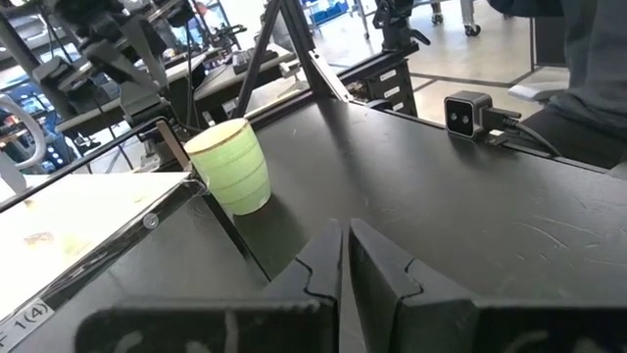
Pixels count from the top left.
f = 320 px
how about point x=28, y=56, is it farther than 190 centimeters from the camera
No.
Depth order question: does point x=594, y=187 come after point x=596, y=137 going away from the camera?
No.
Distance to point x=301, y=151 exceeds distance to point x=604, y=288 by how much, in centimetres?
33.0 centimeters.
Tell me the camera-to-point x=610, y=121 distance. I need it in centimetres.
59.1 centimeters.
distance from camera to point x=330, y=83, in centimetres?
68.3 centimeters.
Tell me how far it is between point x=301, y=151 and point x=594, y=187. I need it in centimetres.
36.5 centimeters.
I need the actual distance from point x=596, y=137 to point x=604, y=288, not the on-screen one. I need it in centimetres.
58.6 centimeters.
